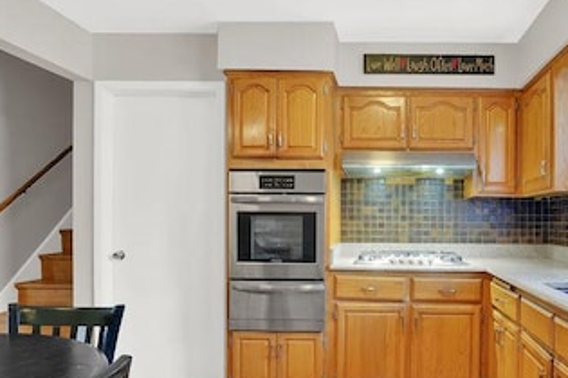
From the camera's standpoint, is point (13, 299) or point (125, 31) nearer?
point (125, 31)

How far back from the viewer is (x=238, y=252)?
325 cm

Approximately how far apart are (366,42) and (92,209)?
2.29 meters

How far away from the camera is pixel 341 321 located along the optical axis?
10.0 ft

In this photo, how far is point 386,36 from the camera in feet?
11.0

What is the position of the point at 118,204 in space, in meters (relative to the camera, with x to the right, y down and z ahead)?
(-1.15, 0.14, 3.73)

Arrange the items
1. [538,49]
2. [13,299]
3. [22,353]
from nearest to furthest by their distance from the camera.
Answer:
[22,353] → [538,49] → [13,299]

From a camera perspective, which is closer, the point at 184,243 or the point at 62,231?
the point at 184,243

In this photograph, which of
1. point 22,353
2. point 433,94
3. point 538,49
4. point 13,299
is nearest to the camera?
point 22,353

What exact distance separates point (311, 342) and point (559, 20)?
8.14 ft

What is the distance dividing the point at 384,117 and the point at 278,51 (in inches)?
33.8

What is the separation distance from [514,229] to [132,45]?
3.13m

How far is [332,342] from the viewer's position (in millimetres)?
3056

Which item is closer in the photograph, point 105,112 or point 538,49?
point 538,49

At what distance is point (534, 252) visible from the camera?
325 cm

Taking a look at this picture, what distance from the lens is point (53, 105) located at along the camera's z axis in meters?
4.77

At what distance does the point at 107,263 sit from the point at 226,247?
911mm

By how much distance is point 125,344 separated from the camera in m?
3.64

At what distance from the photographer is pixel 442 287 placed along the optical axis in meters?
2.89

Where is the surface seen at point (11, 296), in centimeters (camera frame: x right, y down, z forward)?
(-217, 92, 434)

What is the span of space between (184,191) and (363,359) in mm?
1778

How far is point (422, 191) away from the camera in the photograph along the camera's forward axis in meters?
3.50

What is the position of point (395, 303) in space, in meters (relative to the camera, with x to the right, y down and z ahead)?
(0.76, 0.77, 2.96)
